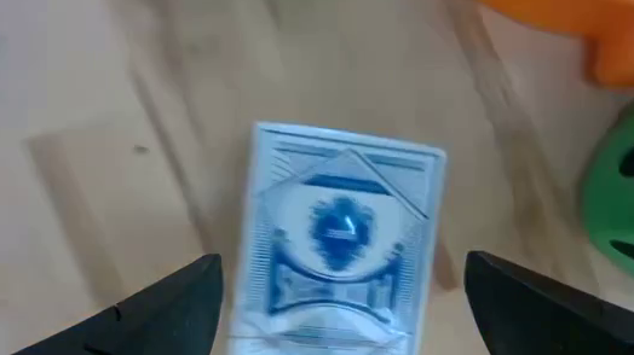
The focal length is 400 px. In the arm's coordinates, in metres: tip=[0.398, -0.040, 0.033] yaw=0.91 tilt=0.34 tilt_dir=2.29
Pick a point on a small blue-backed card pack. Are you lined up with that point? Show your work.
Small blue-backed card pack: at (336, 277)
Where the gripper would land: (344, 263)
Gap right in the picture ≈ -0.003 m
Gap up in the picture ≈ -0.005 m
Picture right, in the arm's axes = (cos(yaw), sin(yaw)) = (cos(0.91), sin(0.91)) = (0.614, 0.790)
Picture up, in the arm's axes = (-sin(yaw), cos(yaw)) = (-0.790, 0.614)
Move = gap right * picture right + gap up * picture up = -0.003 * (0.614, 0.790) + (-0.005) * (-0.790, 0.614) = (0.002, -0.005) m
New position = tip + move = (0.398, -0.040) + (0.002, -0.005) = (0.400, -0.045) m
Length of the move = sqrt(0.002^2 + (-0.005)^2) = 0.005 m
Lined up (within 0.02 m)? 0.005 < 0.02, so yes
